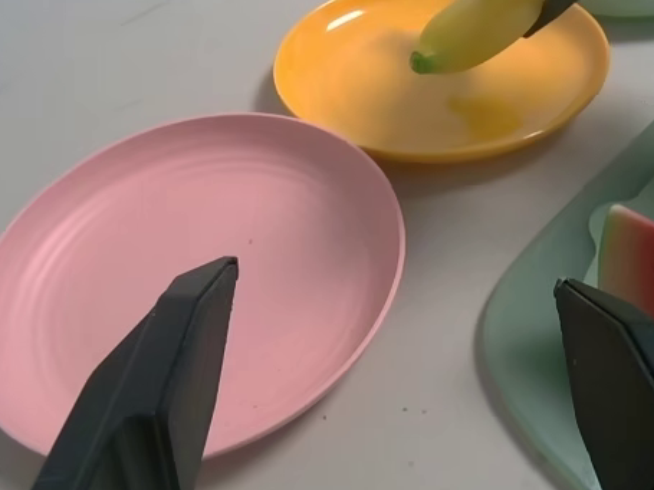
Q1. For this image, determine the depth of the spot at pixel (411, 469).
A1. 20.8 cm.

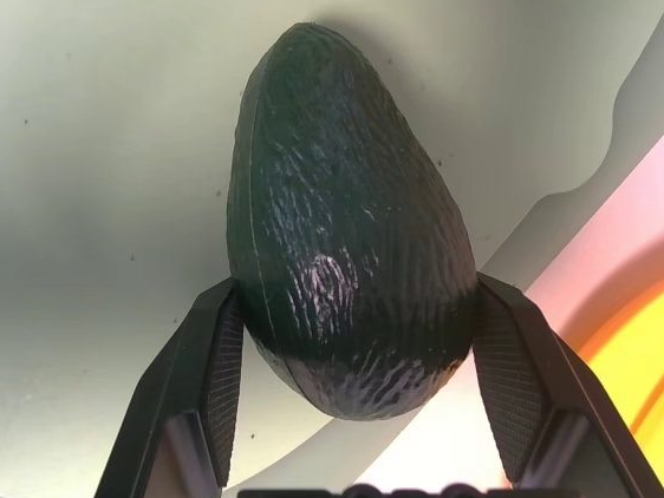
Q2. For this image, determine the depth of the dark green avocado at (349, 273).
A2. 9.4 cm.

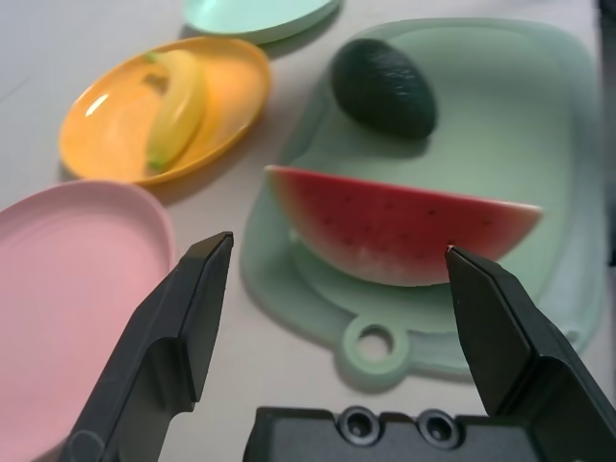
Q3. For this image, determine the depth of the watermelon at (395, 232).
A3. 18.9 cm.

